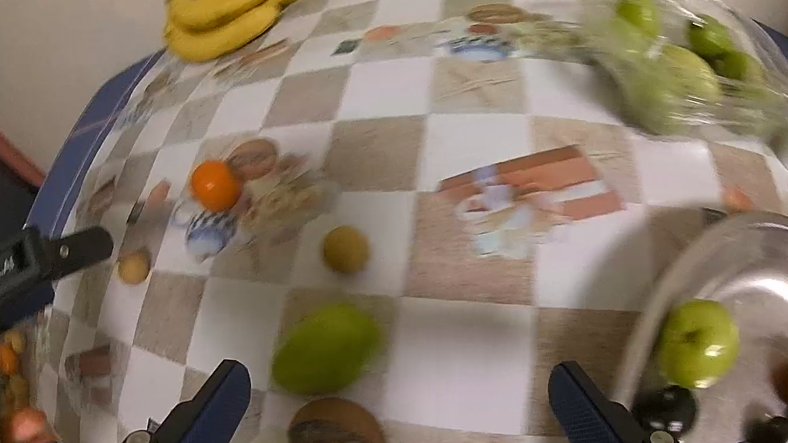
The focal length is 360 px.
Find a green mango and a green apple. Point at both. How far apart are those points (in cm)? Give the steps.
Green mango: at (327, 348), depth ~ 14.7 cm
Green apple: at (698, 342), depth ~ 9.8 cm
Difference in the image plane ~ 14.3 cm
Depth difference = 14.7 - 9.8 = 4.9 cm
Straight-line distance = sqrt(difference in the image plane**2 + depth difference**2) = sqrt(14.3**2 + 4.9**2) = 15.1 cm
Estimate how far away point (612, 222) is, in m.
0.167
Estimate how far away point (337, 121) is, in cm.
23.8
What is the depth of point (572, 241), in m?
0.169
